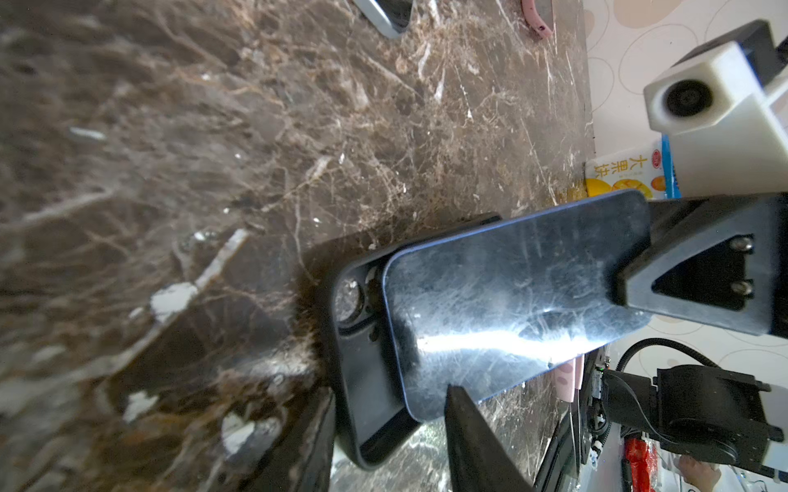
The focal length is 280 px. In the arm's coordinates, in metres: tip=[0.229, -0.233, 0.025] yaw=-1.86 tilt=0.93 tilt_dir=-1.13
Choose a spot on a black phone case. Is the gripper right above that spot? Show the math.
Black phone case: at (358, 349)
Going straight down, the gripper lands at: (357, 391)
Gap right in the image ≈ 0.000 m
Gap up in the image ≈ 0.015 m
Image right, in the arm's axes = (cos(yaw), sin(yaw)) = (cos(-1.86), sin(-1.86)) = (-0.285, -0.958)
Image up, in the arm's axes = (-sin(yaw), cos(yaw)) = (0.958, -0.285)
Move = gap right × image right + gap up × image up = 0.000 × (-0.285, -0.958) + 0.015 × (0.958, -0.285) = (0.014, -0.004) m
New position = tip + move = (0.229, -0.233) + (0.014, -0.004) = (0.243, -0.237) m
Length of the move = √(0.014² + (-0.004)²) = 0.015 m
Lined up (within 0.02 m)? 0.015 < 0.02, so yes
